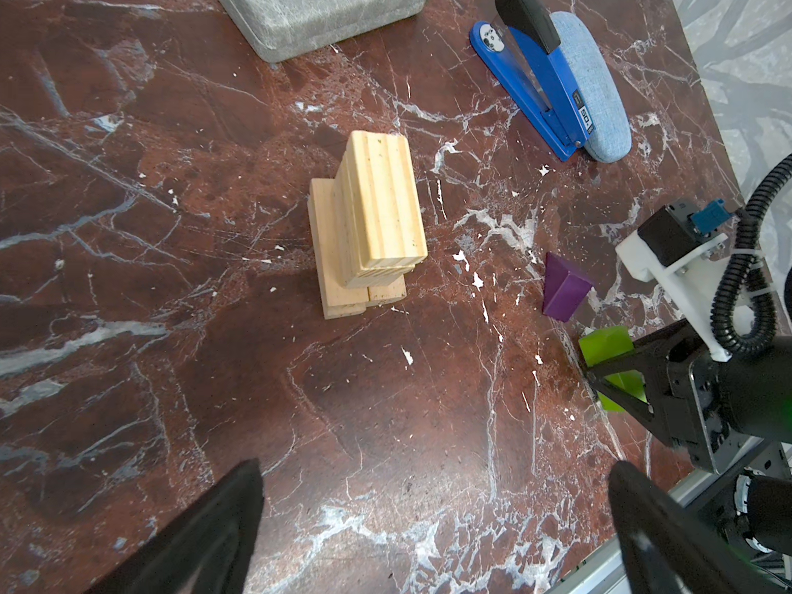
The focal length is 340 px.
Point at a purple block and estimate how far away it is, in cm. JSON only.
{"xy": [568, 285], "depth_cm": 29.3}
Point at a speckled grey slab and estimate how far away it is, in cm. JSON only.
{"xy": [290, 21], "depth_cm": 22.1}
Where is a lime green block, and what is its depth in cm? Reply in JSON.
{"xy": [608, 343], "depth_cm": 29.1}
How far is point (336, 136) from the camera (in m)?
0.254
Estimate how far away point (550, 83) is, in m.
0.319
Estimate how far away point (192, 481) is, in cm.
17.8
